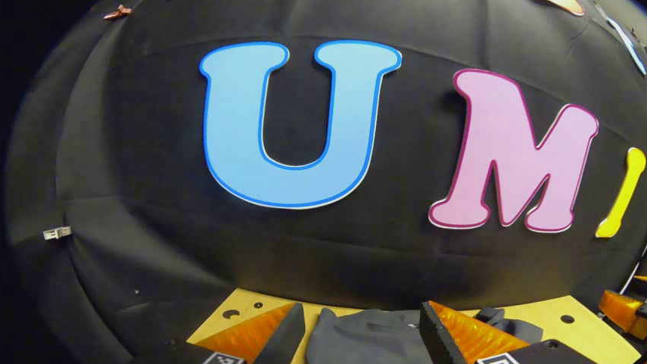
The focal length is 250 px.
From the lens, point x=542, y=161 is about 30cm away.
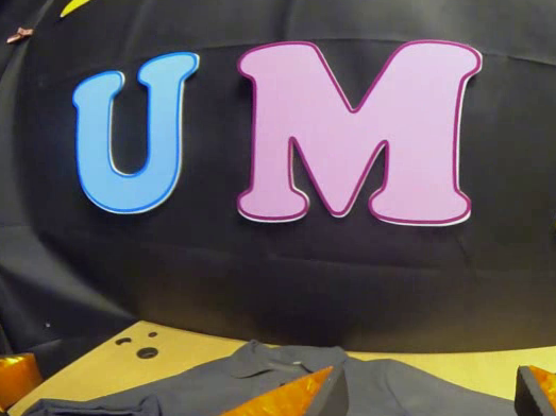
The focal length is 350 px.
From the lens, point x=541, y=249 is about 43cm away.
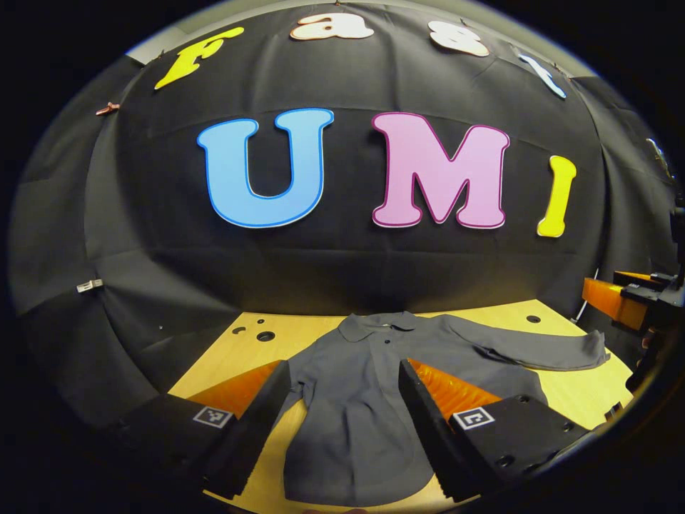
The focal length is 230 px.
From the lens, the grey collared garment near x=354, y=400 is about 33cm away.
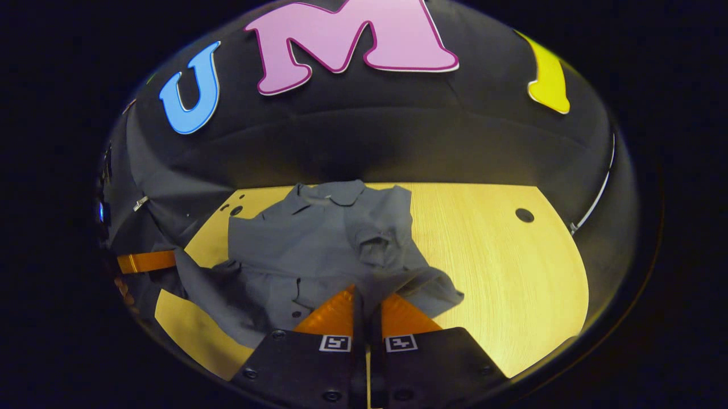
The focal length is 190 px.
From the lens, the table near x=500, y=267 is about 25cm away.
